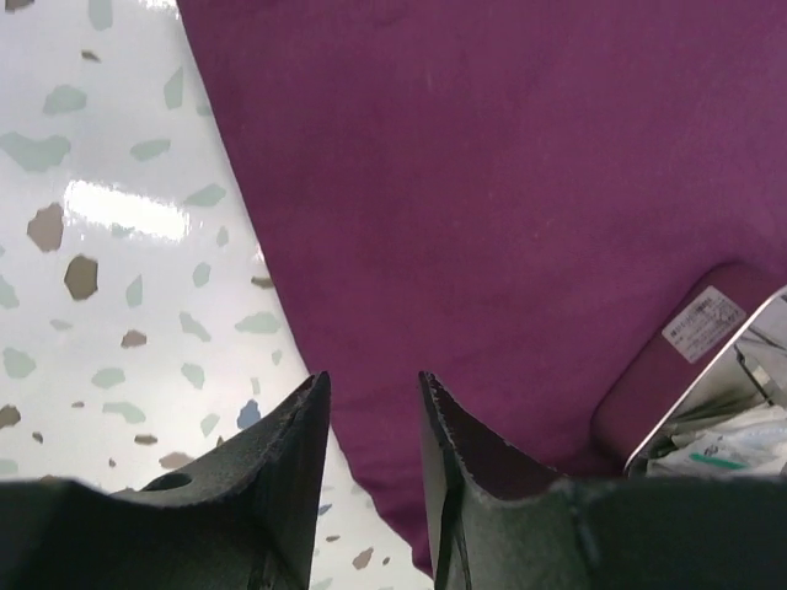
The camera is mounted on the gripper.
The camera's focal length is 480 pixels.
[INFO] the fabric at column 490, row 187 horizontal side vs hand: right
[INFO] the small white label at column 711, row 316 horizontal side vs hand: right
[INFO] gripper advance to level with the fabric at column 490, row 187: 107 mm
